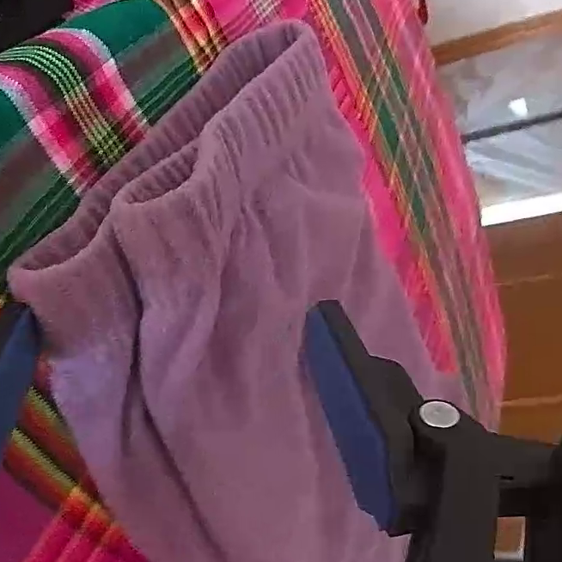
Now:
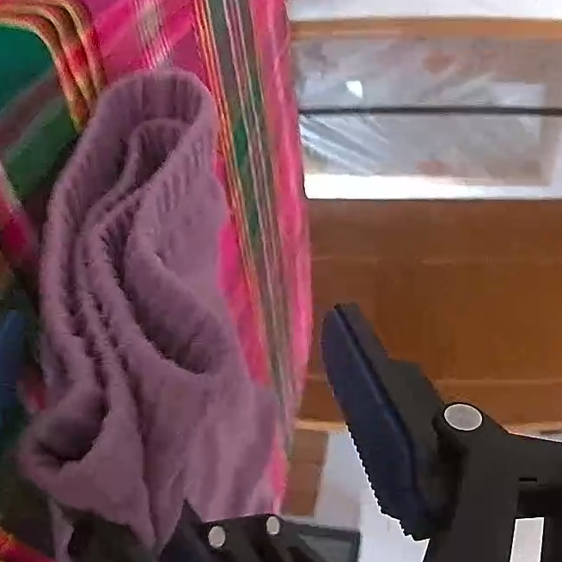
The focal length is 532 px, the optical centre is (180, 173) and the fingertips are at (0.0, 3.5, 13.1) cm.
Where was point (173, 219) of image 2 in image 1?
[289, 134]
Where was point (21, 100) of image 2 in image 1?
[143, 44]
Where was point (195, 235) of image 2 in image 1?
[322, 159]
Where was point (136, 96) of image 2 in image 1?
[253, 50]
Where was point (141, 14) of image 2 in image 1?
out of view
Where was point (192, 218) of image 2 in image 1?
[312, 138]
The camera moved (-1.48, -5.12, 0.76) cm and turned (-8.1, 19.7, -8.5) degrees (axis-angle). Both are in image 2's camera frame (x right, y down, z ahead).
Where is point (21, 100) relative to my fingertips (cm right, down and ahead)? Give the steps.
Same point in image 1: (143, 44)
Lens distortion: small
Corrected for the turn = (143, 44) rotated by (8.1, -19.7, 8.5) degrees = (-30, -74)
Shift in y = -74 - 100 = -174 px
Pixels from centre = -74 - 173 = -247 px
Depth = (focal length * move down - pixels from centre * move ahead) / shift = (532 * (-5.12) - (-247) * 0.76) / (-174) = (-2723.84 - (-187.72)) / (-174) = -2536.12 / (-174) = 14.6 cm
Right of the camera: about -4.5 cm
Down from the camera: about -2.1 cm
From the fingertips = (right, down, depth) - fingertips = (-4.5, -2.1, 14.6) - (0.0, 3.5, 13.1) = (-4.5, -5.6, 1.5) cm
If I closed now, would that point be between the fingertips? no
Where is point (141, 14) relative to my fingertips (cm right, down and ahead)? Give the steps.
Same point in image 1: out of view, so can't triangulate
Depth by eye: about 21.4 cm
Right of the camera: about -1.6 cm
Down from the camera: about -6.7 cm
From the fingertips = (right, down, depth) - fingertips = (-1.6, -6.7, 21.4) - (0.0, 3.5, 13.1) = (-1.6, -10.2, 8.3) cm
If I closed now, would that point be between the fingertips? no
